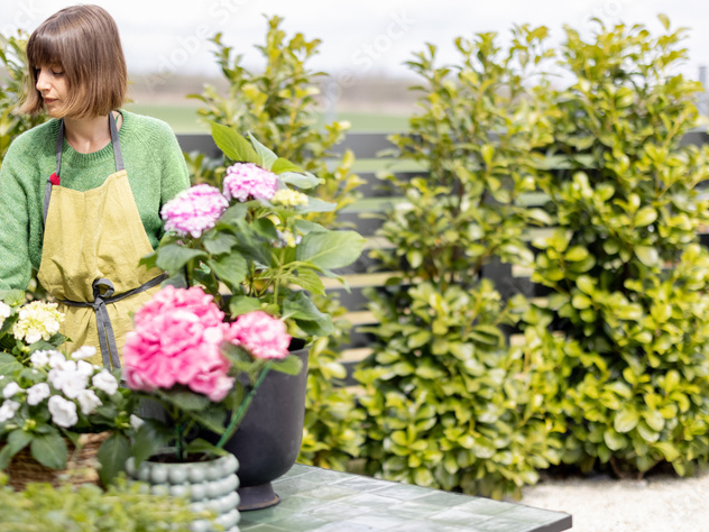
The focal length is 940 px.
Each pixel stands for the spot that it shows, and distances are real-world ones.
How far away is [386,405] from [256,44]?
1.53 metres

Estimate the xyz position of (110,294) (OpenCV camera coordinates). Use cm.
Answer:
(-59, 7, 225)

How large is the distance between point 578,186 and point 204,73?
5.43 feet

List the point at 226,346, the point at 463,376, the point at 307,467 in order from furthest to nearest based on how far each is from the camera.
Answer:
1. the point at 463,376
2. the point at 307,467
3. the point at 226,346

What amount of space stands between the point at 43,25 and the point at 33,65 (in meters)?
0.09

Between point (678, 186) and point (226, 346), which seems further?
point (678, 186)

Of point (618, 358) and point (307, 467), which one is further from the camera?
point (618, 358)

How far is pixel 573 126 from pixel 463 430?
1423 mm

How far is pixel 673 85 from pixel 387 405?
1.84 m

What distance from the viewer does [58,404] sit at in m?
1.42

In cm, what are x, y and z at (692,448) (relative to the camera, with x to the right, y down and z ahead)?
(145, 79, 421)

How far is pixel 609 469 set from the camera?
173 inches

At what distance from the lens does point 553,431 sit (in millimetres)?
4154

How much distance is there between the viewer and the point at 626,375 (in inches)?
162

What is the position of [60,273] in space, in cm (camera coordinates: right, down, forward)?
(-72, 2, 224)

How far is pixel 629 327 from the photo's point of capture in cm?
411

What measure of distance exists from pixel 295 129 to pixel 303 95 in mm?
134

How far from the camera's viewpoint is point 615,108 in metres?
4.13

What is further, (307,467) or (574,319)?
(574,319)

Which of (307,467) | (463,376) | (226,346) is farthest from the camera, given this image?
(463,376)

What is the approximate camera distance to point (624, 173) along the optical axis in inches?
161

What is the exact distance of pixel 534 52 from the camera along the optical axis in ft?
12.8

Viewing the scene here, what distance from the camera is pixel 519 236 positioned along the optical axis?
13.2ft
